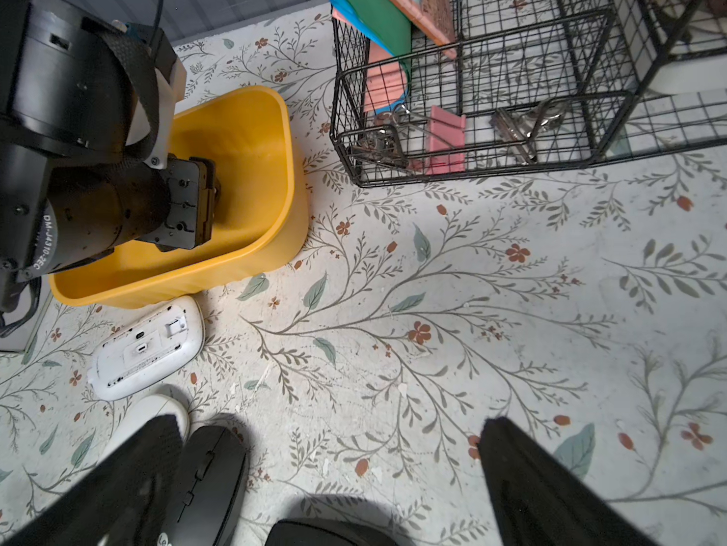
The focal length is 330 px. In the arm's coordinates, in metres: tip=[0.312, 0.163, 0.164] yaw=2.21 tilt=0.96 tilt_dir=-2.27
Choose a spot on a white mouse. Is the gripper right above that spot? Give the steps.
White mouse: at (148, 350)
Where the gripper would land: (404, 426)
Error right in the picture ≈ -0.211 m
Error up in the picture ≈ 0.052 m
Picture right, in the arm's axes = (cos(yaw), sin(yaw)) = (cos(2.21), sin(2.21)) = (-0.597, 0.803)
Picture up, in the arm's axes = (-sin(yaw), cos(yaw)) = (-0.803, -0.597)
Move = error right × picture right + error up × picture up = -0.211 × (-0.597, 0.803) + 0.052 × (-0.803, -0.597) = (0.084, -0.200) m
Goal = tip + move = (0.312, 0.163) + (0.084, -0.200) = (0.396, -0.037) m
Length of the move = √(0.084² + (-0.200)²) = 0.217 m
Lined up (within 0.02 m)? 0.217 ≥ 0.02, so no
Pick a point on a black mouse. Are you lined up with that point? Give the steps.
Black mouse: at (207, 487)
Where the gripper would land: (404, 426)
Error right in the picture ≈ -0.135 m
Error up in the picture ≈ -0.037 m
Picture right, in the arm's axes = (cos(yaw), sin(yaw)) = (cos(2.21), sin(2.21)) = (-0.597, 0.803)
Picture up, in the arm's axes = (-sin(yaw), cos(yaw)) = (-0.803, -0.597)
Move = error right × picture right + error up × picture up = -0.135 × (-0.597, 0.803) + (-0.037) × (-0.803, -0.597) = (0.110, -0.086) m
Goal = tip + move = (0.312, 0.163) + (0.110, -0.086) = (0.422, 0.077) m
Length of the move = √(0.110² + (-0.086)²) = 0.140 m
Lined up (within 0.02 m)? 0.140 ≥ 0.02, so no
